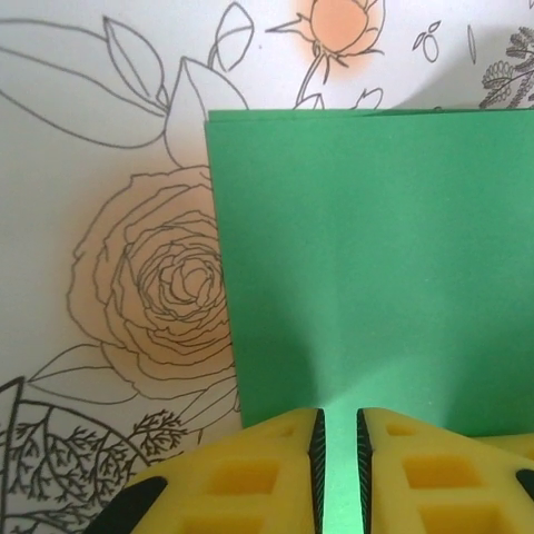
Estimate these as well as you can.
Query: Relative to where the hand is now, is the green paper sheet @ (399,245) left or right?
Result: right
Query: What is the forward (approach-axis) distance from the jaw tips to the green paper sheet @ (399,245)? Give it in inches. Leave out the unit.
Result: 0.7
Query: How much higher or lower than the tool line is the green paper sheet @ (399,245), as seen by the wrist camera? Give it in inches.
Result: up by 1.4
